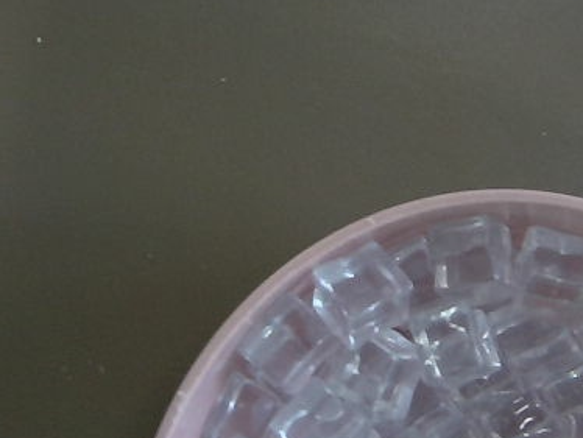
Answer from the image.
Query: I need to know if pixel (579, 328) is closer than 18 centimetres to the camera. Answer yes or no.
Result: No.
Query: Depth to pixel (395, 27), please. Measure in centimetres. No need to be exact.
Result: 29 centimetres.
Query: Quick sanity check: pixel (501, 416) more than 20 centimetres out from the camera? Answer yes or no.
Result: Yes.
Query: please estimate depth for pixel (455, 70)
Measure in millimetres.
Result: 295 millimetres.
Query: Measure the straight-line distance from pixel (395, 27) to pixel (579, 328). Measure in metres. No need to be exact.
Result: 0.14 metres.
